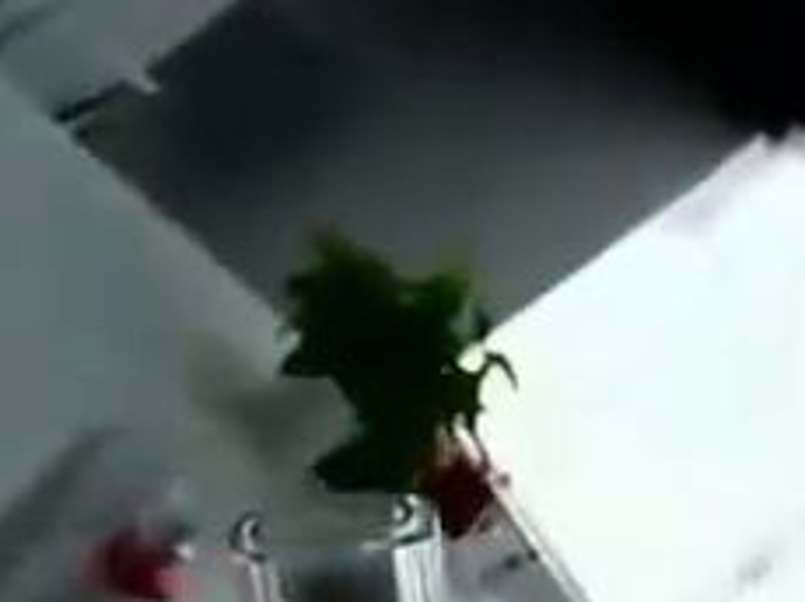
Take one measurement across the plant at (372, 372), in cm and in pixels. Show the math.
Physical size ≈ 28.6 cm
Edges: (293, 347), (480, 406)
Apparent size = √((480 − 293)² + (406 − 347)²) = 196 px
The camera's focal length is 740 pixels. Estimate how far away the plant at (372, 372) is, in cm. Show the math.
Depth = focal length × physical size / apparent size = 740 × 28.6 / 196 = 108.0 cm
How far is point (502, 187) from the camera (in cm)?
272.3
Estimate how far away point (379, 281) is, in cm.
108.7
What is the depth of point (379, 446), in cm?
109.8
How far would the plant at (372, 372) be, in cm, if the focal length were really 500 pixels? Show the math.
Depth = focal length × physical size / apparent size = 500 × 28.6 / 196 = 73.0 cm
